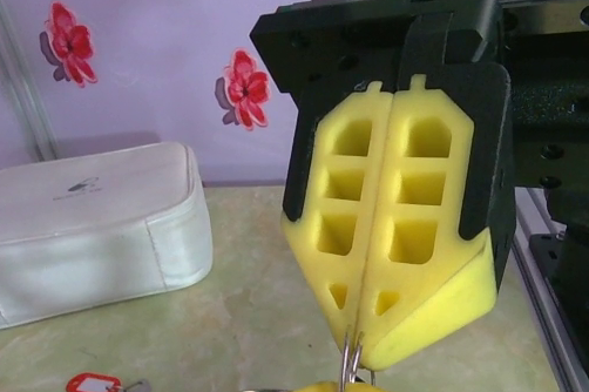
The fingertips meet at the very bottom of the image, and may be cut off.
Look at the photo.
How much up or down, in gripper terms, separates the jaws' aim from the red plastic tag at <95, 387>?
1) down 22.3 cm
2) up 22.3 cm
1)

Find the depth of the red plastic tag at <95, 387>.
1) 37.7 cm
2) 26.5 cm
1)

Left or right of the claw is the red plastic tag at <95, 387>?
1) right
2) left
2)

